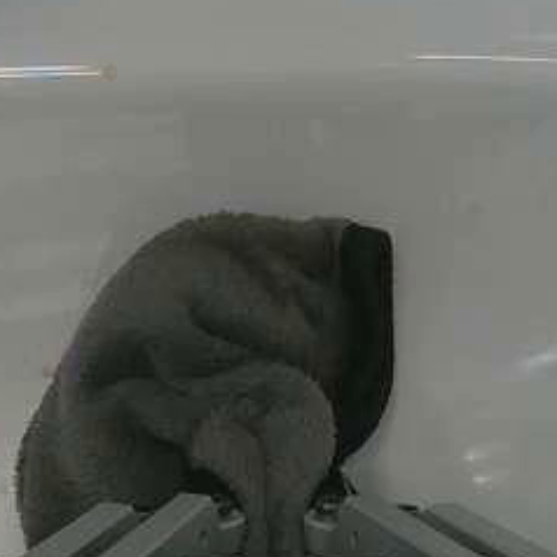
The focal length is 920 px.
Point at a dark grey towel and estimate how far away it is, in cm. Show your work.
Location: (225, 363)
Opposite edges: (57, 370), (386, 397)
Size in the image = √((386 - 57)² + (397 - 370)²) = 330 px
Actual size ≈ 7.6 cm
Depth = focal length × actual size / size in the image = 920 × 7.6 / 330 = 21.2 cm
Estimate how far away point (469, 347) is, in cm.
21.2
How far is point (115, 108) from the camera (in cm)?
19.2
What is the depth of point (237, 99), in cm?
18.9
